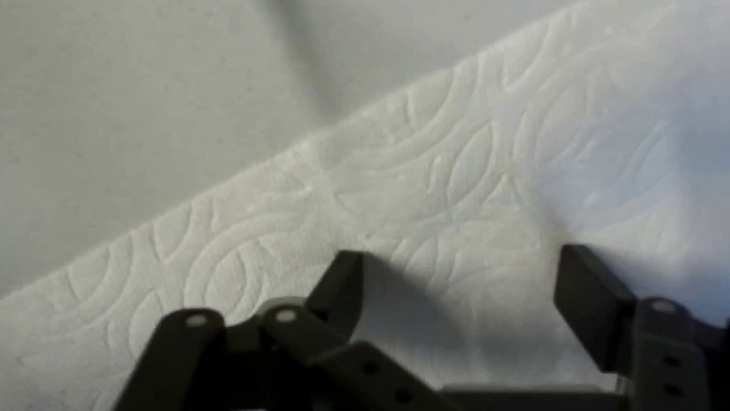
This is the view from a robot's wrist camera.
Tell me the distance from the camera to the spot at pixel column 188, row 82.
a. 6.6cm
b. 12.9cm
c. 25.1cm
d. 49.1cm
b.
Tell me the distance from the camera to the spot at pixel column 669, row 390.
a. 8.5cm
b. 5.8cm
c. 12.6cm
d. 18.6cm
a.
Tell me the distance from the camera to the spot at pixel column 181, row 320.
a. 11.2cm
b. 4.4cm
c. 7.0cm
a.
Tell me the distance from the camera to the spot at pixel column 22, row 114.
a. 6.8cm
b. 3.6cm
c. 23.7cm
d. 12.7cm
d.
